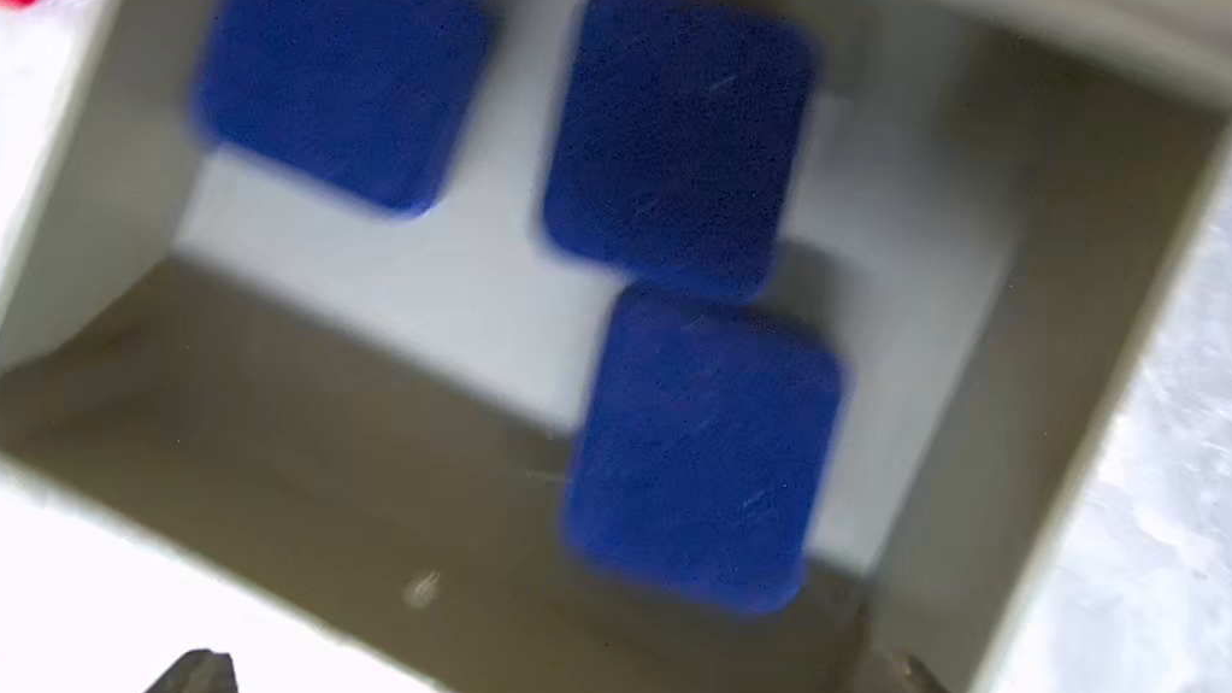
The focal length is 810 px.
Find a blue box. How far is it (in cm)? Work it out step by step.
Location: (719, 391)
Edge pixels: (585, 422), (820, 481)
Size in pixels = √((820 − 585)² + (481 − 422)²) = 242 px
Actual size ≈ 5.1 cm
Distance = focal length × actual size / size in pixels = 810 × 5.1 / 242 = 17.1 cm
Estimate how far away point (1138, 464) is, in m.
0.325
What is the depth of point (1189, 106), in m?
0.144
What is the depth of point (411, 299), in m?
0.202
